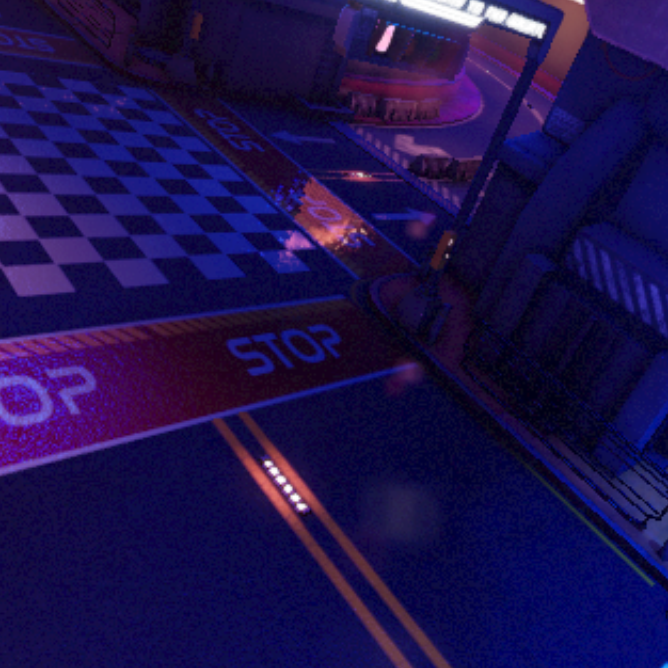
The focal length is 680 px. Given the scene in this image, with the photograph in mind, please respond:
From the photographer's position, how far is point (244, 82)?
1013 inches

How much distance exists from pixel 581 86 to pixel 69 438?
13089 mm

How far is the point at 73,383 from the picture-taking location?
11146mm

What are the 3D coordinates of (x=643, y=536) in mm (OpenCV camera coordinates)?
(5611, 3631, 11971)

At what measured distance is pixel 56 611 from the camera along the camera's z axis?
323 inches

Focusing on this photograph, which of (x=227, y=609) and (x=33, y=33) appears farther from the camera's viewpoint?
(x=33, y=33)

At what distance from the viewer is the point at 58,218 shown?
48.9 ft

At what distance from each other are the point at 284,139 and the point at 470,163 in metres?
7.90

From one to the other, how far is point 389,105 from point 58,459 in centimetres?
2413

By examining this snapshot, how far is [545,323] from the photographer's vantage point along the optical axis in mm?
13864

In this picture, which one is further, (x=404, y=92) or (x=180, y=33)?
(x=404, y=92)

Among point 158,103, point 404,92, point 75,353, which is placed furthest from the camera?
point 404,92

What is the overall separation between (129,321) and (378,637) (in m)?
7.02

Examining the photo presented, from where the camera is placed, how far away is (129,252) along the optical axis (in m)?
14.7

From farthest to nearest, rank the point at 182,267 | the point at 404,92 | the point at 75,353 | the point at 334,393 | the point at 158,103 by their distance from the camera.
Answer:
the point at 404,92
the point at 158,103
the point at 182,267
the point at 334,393
the point at 75,353

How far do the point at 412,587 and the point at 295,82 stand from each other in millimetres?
22124

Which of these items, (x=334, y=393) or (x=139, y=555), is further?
(x=334, y=393)

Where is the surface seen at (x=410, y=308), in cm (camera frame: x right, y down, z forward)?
(180, -61, 1527)

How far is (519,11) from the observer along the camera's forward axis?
440 inches

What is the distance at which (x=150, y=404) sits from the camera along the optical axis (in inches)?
444

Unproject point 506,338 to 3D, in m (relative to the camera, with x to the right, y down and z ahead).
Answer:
(3.80, 0.07, 14.47)

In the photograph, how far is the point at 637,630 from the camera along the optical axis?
34.1 ft

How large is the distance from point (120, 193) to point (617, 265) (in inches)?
450
